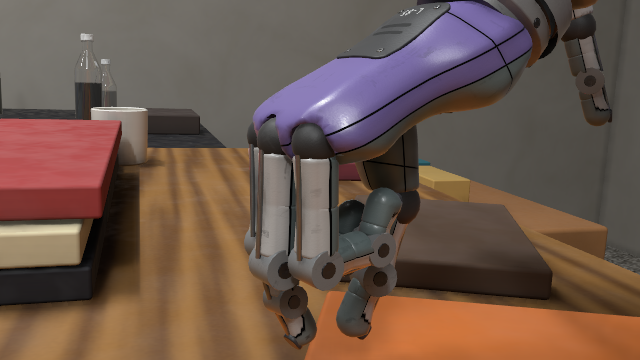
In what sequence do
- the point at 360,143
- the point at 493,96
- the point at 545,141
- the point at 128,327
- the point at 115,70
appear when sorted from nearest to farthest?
the point at 360,143 < the point at 493,96 < the point at 128,327 < the point at 115,70 < the point at 545,141

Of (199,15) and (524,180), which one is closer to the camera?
(199,15)

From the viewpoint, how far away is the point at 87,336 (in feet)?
1.192

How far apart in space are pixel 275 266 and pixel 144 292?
0.245 meters

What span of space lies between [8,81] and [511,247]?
2.623 metres

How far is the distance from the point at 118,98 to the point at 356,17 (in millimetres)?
1211

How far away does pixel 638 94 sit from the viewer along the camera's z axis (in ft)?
10.970

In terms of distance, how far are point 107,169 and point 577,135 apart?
3432mm

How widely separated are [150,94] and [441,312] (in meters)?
2.615

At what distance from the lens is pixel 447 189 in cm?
170.1

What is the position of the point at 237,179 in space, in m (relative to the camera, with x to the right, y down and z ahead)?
(-0.124, -0.001, 0.904)

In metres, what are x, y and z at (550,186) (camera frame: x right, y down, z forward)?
(1.345, 0.038, 3.498)

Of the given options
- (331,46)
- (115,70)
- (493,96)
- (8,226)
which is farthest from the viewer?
(331,46)

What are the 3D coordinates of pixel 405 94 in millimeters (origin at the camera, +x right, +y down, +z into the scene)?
(31, -31, 214)

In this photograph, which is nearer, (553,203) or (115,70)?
(115,70)

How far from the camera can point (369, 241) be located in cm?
22.9

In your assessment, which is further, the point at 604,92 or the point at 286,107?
the point at 604,92

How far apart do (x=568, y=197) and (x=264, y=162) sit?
11.958 ft

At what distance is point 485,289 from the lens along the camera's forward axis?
0.457 meters

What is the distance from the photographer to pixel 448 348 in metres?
0.299

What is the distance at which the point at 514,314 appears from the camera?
1.137ft

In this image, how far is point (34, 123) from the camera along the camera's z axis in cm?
82.5

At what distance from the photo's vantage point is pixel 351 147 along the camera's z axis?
20.5 centimetres
